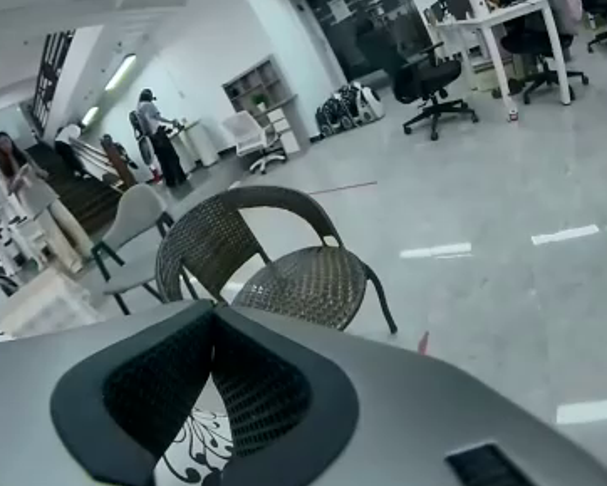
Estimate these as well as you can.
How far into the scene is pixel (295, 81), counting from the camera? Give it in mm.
approx. 2807 millimetres
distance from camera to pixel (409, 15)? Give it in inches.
approx. 137.0 inches
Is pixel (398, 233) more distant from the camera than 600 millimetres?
yes
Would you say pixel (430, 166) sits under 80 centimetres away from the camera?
no
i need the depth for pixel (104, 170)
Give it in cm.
approx. 358.9 centimetres
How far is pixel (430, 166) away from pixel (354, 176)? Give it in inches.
approx. 22.3 inches
